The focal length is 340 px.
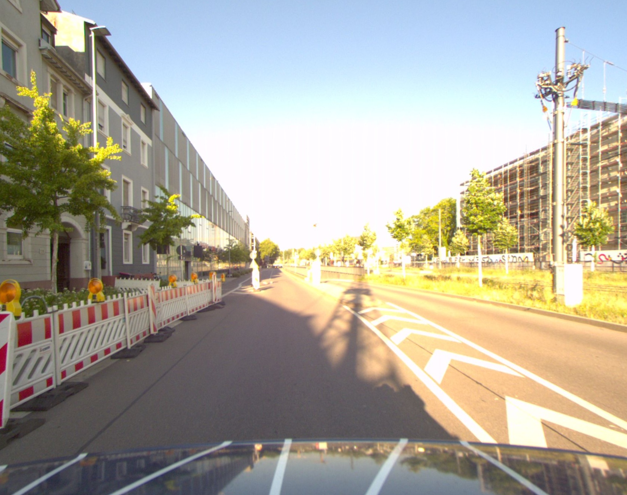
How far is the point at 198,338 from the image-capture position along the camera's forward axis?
25.9 ft

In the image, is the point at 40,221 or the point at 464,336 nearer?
the point at 464,336

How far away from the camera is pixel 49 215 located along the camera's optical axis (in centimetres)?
916

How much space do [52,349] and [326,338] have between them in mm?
5196

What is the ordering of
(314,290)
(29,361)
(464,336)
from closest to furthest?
1. (29,361)
2. (464,336)
3. (314,290)

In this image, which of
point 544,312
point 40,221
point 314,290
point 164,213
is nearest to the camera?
point 40,221

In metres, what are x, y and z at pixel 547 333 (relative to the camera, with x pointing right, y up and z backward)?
(5.11, -1.92, -7.83)

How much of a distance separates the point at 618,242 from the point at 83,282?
2422 inches

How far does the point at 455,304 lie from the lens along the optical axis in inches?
517

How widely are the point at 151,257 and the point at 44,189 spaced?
19.8 meters

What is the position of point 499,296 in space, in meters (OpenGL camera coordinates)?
(7.14, -1.93, -13.77)

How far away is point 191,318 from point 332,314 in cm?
457

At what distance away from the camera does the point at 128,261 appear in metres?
23.4

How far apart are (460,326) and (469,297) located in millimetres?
6479

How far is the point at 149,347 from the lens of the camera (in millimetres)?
6714

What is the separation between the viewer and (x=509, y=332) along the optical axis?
797 centimetres

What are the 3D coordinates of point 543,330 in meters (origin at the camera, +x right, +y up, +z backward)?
(5.20, -1.92, -8.12)

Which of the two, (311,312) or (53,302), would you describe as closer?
(53,302)

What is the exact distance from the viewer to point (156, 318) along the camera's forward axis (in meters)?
7.55

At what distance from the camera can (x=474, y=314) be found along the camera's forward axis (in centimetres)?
1068

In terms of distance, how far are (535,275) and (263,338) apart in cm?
2844

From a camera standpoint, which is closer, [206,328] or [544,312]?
[206,328]

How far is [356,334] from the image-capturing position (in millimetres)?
8048
